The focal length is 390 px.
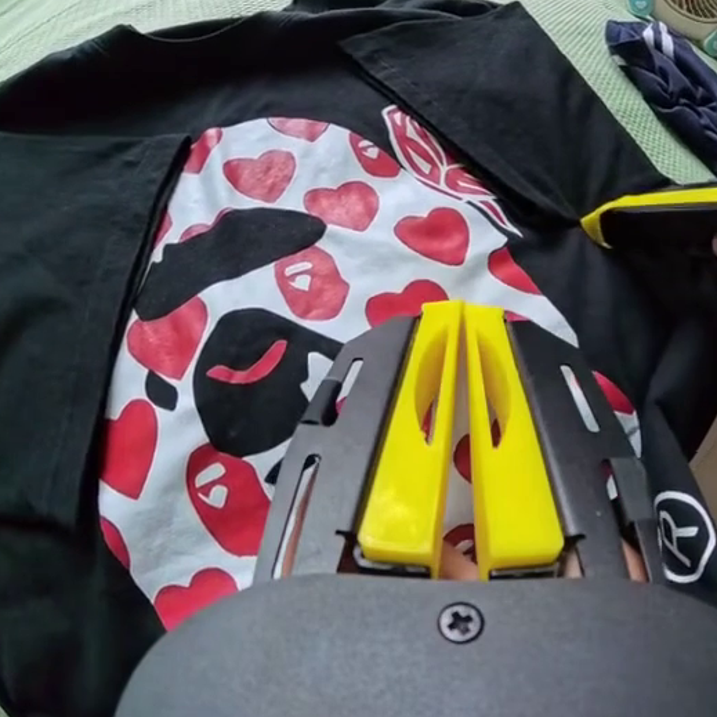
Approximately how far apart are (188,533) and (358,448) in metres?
0.11

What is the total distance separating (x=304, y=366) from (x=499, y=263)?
109 millimetres

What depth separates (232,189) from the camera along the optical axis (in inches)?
7.96

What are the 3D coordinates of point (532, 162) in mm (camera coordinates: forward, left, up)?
(217, -109, 130)

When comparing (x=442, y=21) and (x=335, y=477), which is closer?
(x=335, y=477)

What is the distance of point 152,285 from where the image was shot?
0.18m

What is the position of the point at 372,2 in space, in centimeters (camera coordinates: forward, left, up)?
(27.5, 1.2, 32.9)

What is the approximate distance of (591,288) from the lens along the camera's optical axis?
0.18 m

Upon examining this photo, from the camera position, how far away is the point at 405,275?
0.18 meters

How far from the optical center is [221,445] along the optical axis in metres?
0.16

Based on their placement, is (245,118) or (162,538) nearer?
(162,538)

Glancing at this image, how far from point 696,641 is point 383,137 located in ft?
0.87

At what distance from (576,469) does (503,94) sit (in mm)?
282

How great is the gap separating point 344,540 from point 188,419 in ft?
0.37

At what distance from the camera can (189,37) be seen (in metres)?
0.21

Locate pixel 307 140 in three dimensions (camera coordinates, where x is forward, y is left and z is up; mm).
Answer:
(218, 37, 130)

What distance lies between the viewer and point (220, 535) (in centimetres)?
15.1

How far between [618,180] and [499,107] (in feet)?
0.34

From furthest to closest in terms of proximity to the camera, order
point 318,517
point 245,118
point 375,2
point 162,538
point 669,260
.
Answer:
point 375,2
point 245,118
point 669,260
point 162,538
point 318,517

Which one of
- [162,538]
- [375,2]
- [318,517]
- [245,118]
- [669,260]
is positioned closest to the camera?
[318,517]

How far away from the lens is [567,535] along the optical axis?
0.06m

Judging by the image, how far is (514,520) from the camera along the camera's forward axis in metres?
0.07

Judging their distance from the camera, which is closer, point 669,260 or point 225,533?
point 225,533
